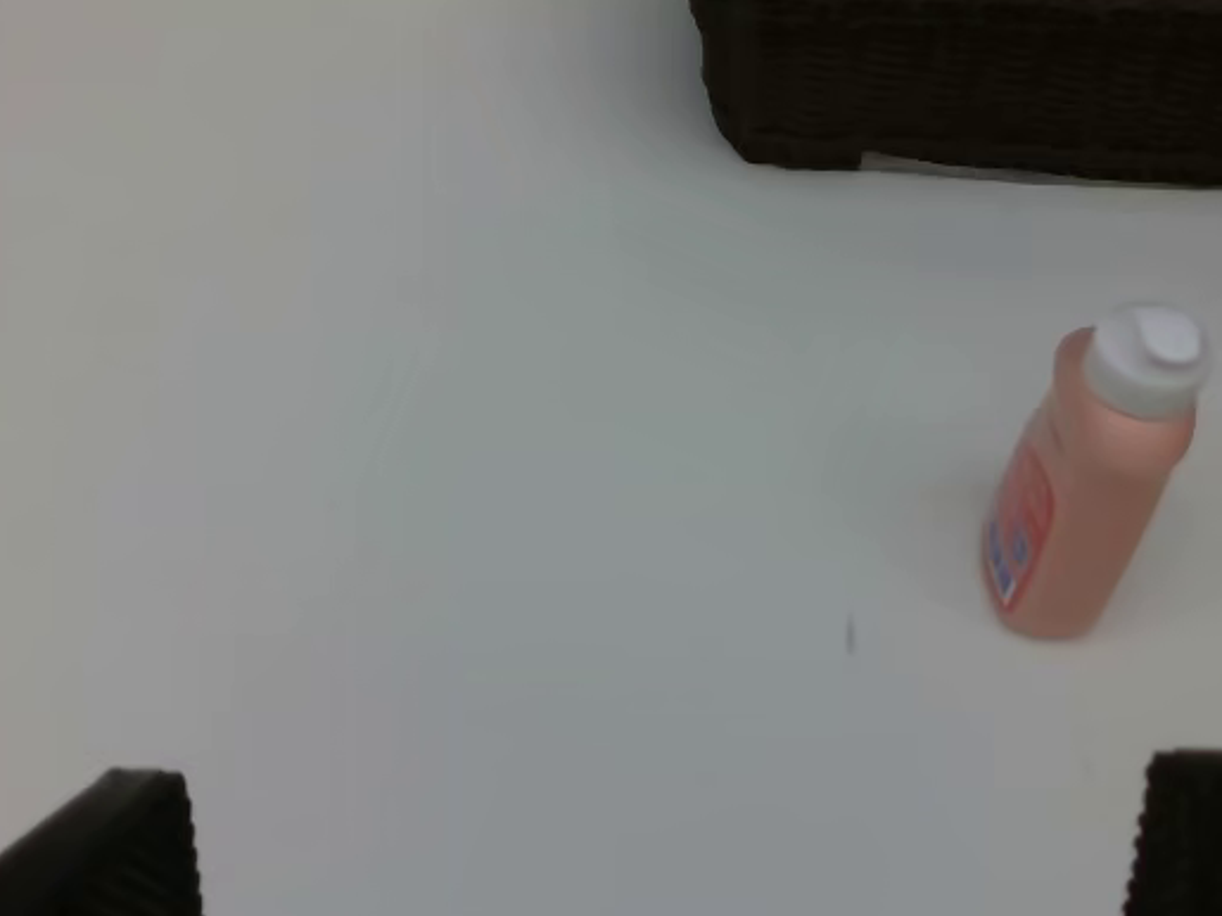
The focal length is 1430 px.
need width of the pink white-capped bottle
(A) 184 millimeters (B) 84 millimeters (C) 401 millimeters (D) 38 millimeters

D

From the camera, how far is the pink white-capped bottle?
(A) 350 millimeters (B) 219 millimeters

A

